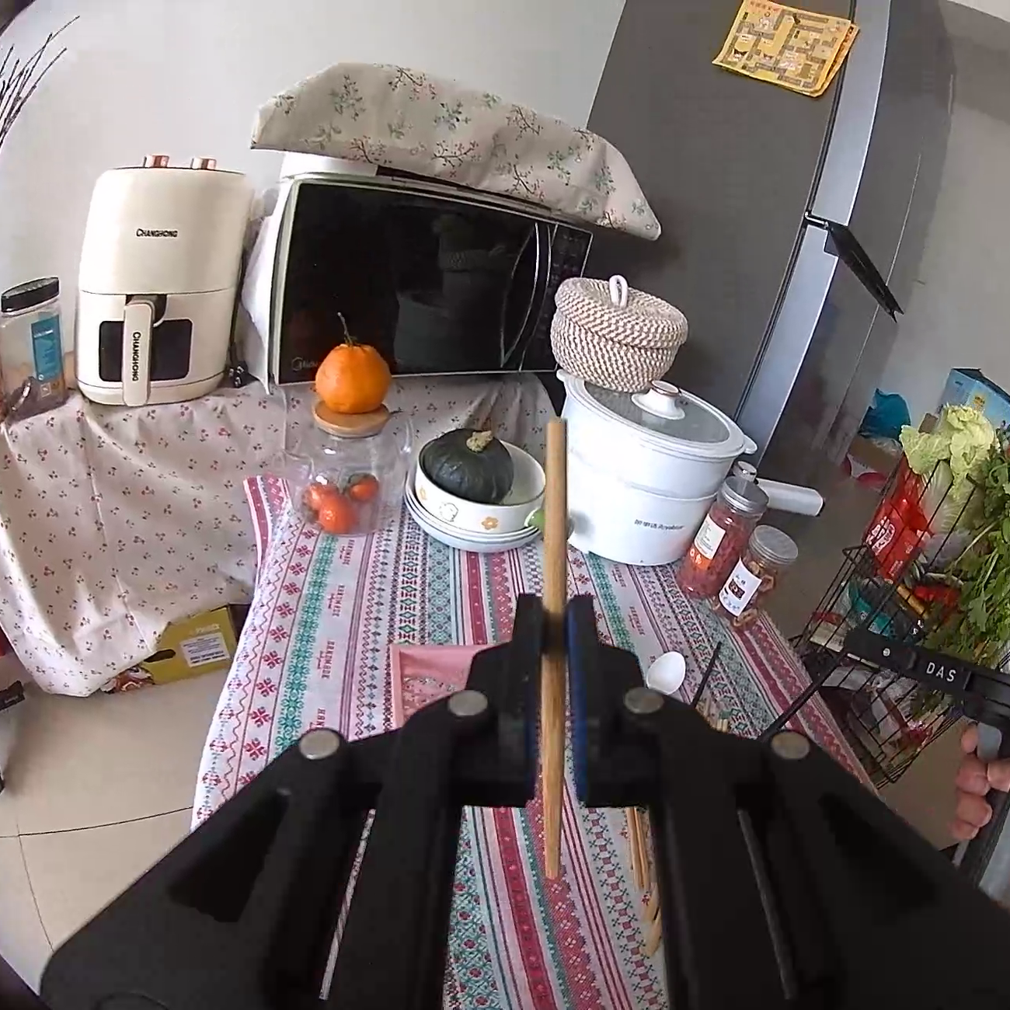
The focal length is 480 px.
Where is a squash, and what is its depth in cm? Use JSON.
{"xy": [468, 464], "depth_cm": 49.0}
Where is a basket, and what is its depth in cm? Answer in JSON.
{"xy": [619, 338], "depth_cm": 50.0}
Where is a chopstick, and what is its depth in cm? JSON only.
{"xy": [555, 773], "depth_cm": 12.7}
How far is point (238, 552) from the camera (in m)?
0.586
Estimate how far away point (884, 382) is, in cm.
223.8
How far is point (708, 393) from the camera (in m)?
0.759
